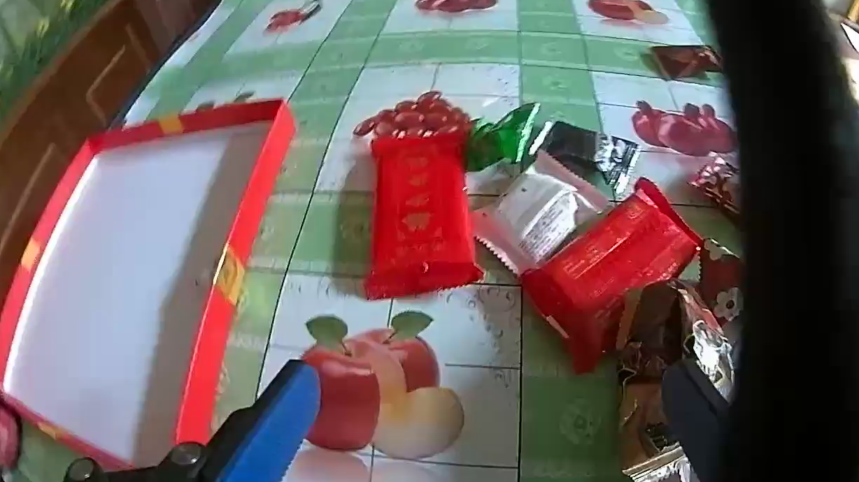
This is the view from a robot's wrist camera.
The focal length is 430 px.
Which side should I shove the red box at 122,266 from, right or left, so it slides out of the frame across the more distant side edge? left
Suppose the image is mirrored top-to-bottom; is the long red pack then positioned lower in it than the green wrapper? no
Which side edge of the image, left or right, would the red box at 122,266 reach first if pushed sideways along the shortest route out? left
